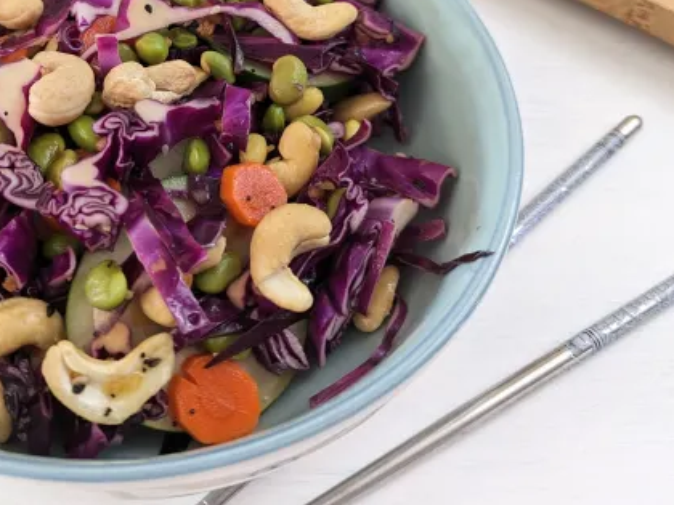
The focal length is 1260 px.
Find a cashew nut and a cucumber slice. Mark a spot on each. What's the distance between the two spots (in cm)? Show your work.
Cashew nut: pixel (109, 379), depth: about 25.7 cm
Cucumber slice: pixel (148, 327), depth: about 27.5 cm
Difference in the image plane: about 1.0 cm
Depth difference = 27.5 - 25.7 = 1.8 cm
Total distance = sqrt(difference in the image plane^2 + depth difference^2) = sqrt(1.0^2 + 1.8^2) = 2.1 cm
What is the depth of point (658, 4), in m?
0.369
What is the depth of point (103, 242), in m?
0.276
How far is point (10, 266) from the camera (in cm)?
27.3
